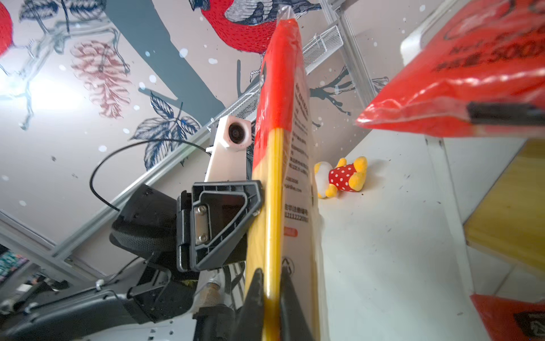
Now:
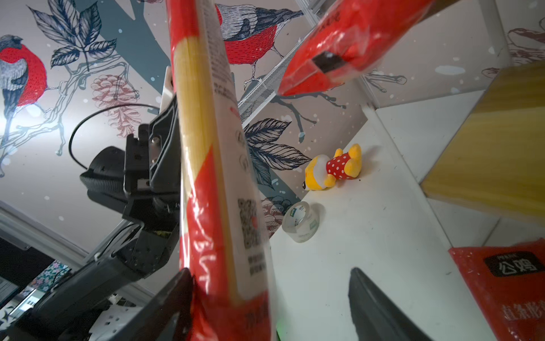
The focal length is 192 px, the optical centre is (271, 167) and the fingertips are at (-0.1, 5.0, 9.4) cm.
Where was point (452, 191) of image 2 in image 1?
[503, 247]
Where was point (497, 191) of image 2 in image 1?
out of view
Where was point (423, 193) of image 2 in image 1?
[465, 239]
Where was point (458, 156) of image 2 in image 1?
[507, 204]
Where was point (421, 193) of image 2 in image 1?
[462, 237]
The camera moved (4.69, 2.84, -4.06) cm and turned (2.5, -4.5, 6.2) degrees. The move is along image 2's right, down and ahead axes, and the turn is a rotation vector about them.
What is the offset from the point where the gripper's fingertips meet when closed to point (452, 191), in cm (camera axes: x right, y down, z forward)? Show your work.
In image 1: (503, 247)
Lens distortion: small
Without the rotation = (503, 247) rotated by (-2.5, 4.5, -6.2) degrees = (558, 237)
Disparity in x = 558 - 452 = 106 px
Pixels from centre = 558 - 271 = 287 px
Depth = (focal length * move right - pixels from centre * move ahead) / disparity = (192 * 4.69 - 287 * (-4.06)) / 106 = (900.48 - (-1165.22)) / 106 = 2065.7 / 106 = 19.5 cm
Right of the camera ≈ 18.4 cm
Down from the camera ≈ 2.2 cm
Offset = (right, down, depth) - fingertips = (18.4, 2.2, 19.5) - (-0.1, 5.0, 9.4) = (18.5, -2.8, 10.1) cm
Would the fingertips close on that exact spot? no
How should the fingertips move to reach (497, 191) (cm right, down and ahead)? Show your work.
In image 1: out of view, so can't triangulate
Depth by eye ≈ 16.9 cm
Right of the camera ≈ 20.0 cm
Down from the camera ≈ 1.9 cm
Offset = (right, down, depth) - fingertips = (20.0, 1.9, 16.9) - (-0.1, 5.0, 9.4) = (20.1, -3.1, 7.5) cm
Would the fingertips close on that exact spot? no
